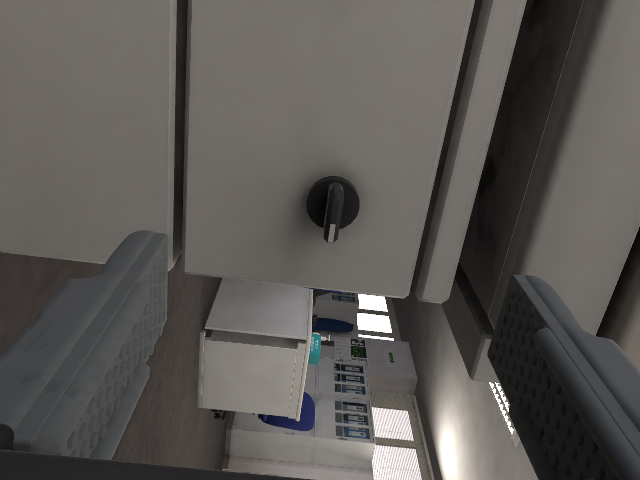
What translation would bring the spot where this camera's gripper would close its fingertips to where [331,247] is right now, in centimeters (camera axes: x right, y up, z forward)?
(0.0, 1.3, 8.1)

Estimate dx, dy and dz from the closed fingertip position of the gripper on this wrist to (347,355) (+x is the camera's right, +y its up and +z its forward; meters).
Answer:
(0.425, -1.788, 8.185)

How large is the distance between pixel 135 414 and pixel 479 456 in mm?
4263

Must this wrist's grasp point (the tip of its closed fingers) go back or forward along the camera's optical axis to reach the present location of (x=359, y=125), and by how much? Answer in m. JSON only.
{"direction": "forward", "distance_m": 0.059}

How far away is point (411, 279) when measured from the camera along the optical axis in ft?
0.792

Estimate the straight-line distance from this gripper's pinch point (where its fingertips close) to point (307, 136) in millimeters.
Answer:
84

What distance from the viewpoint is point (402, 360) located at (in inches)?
331.07

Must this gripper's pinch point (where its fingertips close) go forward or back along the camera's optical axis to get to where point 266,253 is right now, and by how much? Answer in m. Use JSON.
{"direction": "forward", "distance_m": 0.082}

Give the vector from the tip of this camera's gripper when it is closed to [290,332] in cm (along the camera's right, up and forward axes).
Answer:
(-19.2, -57.2, 324.2)

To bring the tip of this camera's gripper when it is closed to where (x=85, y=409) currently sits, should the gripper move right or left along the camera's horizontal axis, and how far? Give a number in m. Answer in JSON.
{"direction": "left", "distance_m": 0.046}

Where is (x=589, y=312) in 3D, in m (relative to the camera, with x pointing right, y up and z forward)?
(0.119, -0.032, 0.236)

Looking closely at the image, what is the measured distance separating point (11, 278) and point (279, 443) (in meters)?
5.644

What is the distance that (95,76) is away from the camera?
204mm

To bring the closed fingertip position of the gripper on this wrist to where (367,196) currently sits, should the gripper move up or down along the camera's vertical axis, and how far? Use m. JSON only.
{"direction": "up", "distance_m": 0.034}

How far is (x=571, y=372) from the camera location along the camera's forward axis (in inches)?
4.34

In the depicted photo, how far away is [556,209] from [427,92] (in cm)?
7.1

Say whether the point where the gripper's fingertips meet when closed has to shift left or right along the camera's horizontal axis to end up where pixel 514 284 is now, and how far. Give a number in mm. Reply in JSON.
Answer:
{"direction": "right", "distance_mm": 49}

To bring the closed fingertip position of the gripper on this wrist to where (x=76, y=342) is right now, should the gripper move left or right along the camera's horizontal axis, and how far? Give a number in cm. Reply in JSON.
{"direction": "left", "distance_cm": 4.9}

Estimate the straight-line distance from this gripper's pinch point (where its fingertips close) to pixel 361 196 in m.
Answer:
0.080

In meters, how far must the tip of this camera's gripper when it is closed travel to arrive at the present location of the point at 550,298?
0.057
